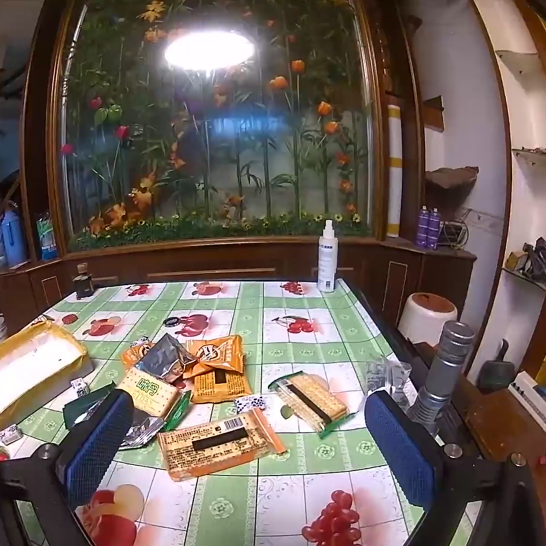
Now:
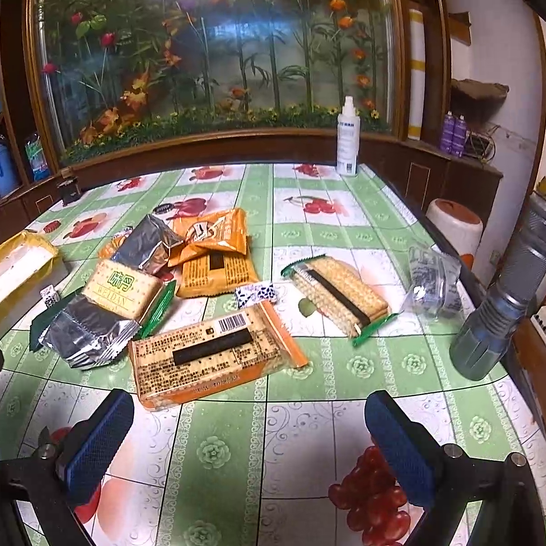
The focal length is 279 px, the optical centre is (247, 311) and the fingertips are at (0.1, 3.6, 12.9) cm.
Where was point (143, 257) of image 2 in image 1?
[163, 369]
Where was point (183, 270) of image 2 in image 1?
[194, 382]
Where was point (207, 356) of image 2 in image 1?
[216, 445]
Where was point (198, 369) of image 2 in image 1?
[211, 453]
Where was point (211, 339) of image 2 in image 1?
[219, 434]
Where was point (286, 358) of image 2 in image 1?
[271, 447]
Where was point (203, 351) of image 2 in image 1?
[214, 442]
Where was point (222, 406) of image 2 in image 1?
[226, 479]
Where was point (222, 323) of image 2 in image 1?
[226, 423]
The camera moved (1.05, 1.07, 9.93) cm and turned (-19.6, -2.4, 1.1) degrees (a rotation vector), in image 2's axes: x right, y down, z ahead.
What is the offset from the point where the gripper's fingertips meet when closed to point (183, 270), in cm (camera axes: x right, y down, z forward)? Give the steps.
Match in image 1: (194, 382)
Lens distortion: small
Corrected for the turn = (194, 382) rotated by (19.6, 2.4, -1.1) degrees = (208, 286)
Disparity in x = 208 - 183 = 25 px
Pixels from centre = 208 - 247 = -39 px
Depth = (focal length · move right - pixels from centre · move ahead) / disparity = (279 · 1.05 - (-39) · 9.93) / 25 = (292.95 - (-387.27)) / 25 = 680.22 / 25 = 27.2 cm
Right of the camera ≈ -6.5 cm
Down from the camera ≈ -4.0 cm
Offset = (right, down, depth) - fingertips = (-6.5, -4.0, 27.2) - (0.1, 3.6, 12.9) = (-6.6, -7.6, 14.3) cm
Would the fingertips close on that exact spot? no
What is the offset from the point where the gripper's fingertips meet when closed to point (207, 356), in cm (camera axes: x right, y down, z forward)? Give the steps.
Match in image 1: (216, 445)
Lens distortion: too large to triangulate
Estimated depth ≈ 19.6 cm
Right of the camera = (x - centre x) · depth / focal length = (207 - 247) · 19.6 / 279 = -2.8 cm
Down from the camera = (y - centre y) · depth / focal length = (356 - 311) · 19.6 / 279 = 3.2 cm
Offset = (right, down, depth) - fingertips = (-2.8, 3.2, 19.6) - (0.1, 3.6, 12.9) = (-2.9, -0.4, 6.7) cm
Would the fingertips close on that exact spot? no
